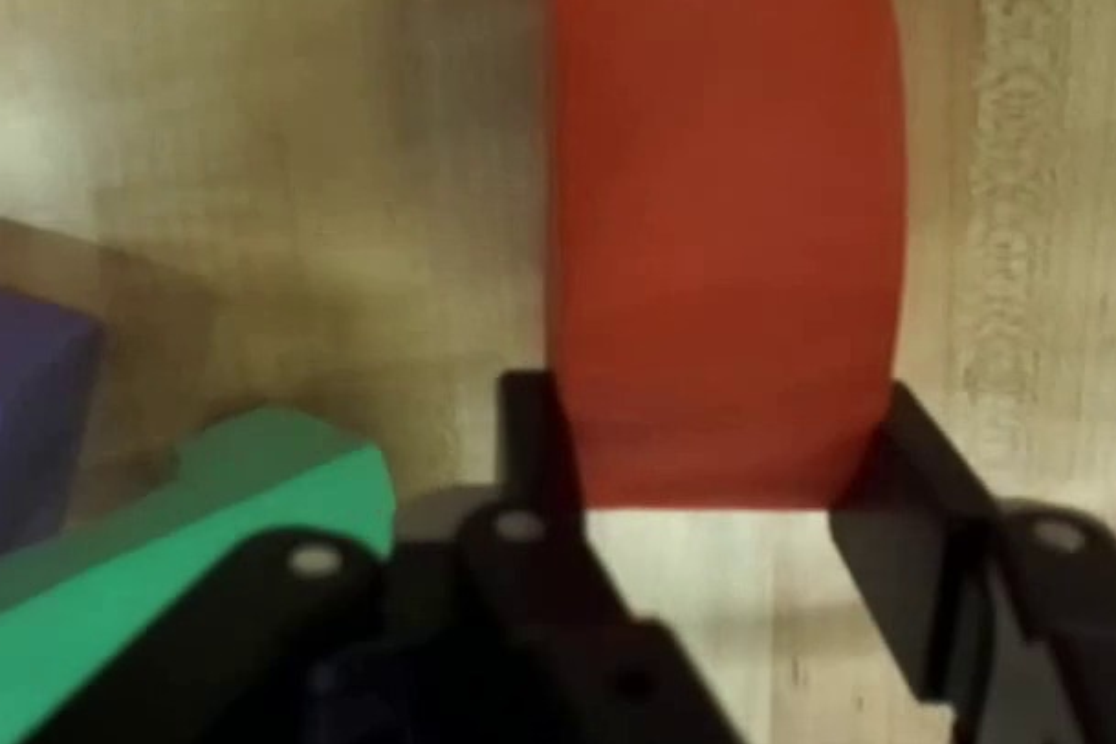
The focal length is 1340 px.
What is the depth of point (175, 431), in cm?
22.3
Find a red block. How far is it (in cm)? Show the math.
Location: (726, 41)
Endpoints: (552, 203), (904, 204)
Size in the image = √((904 − 552)² + (204 − 203)²) = 352 px
Actual size ≈ 3.8 cm
Depth = focal length × actual size ÷ size in the image = 1340 × 3.8 ÷ 352 = 14.5 cm
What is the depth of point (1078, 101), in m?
0.189
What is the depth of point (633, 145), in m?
0.149
